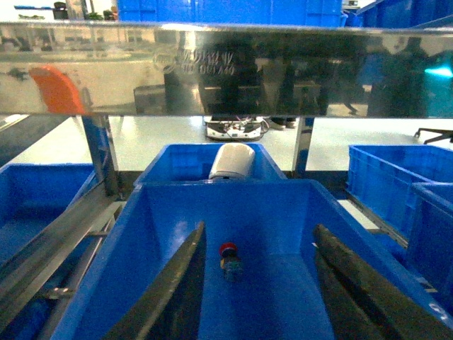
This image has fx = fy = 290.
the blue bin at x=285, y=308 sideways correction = Right by 3.3 inches
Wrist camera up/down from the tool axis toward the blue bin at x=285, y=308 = Down
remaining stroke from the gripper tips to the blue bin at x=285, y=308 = 9.0 inches
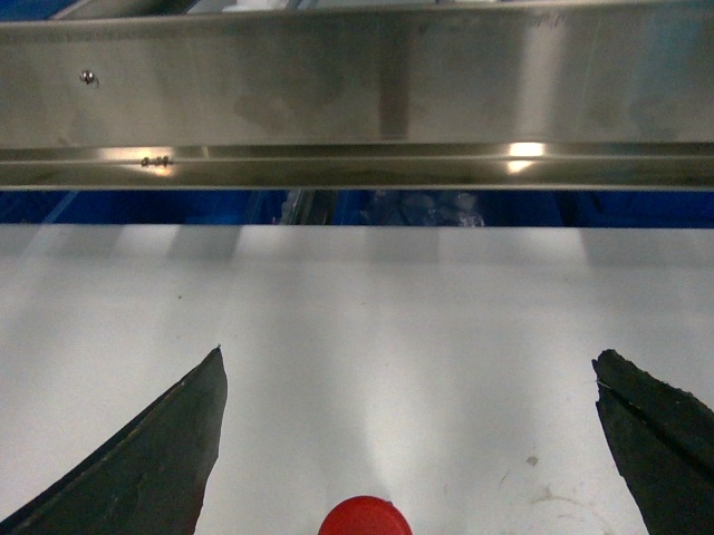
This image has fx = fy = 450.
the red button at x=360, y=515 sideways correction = Left by 0.4 inches
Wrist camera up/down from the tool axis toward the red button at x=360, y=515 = Down
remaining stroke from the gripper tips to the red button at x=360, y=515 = 1.1 inches
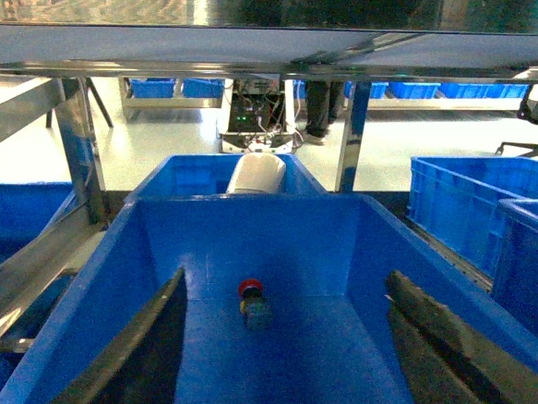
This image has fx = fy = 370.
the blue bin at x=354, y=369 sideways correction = Right by 4.9 inches
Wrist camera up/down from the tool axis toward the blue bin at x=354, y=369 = Down
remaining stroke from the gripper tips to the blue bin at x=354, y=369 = 8.7 inches
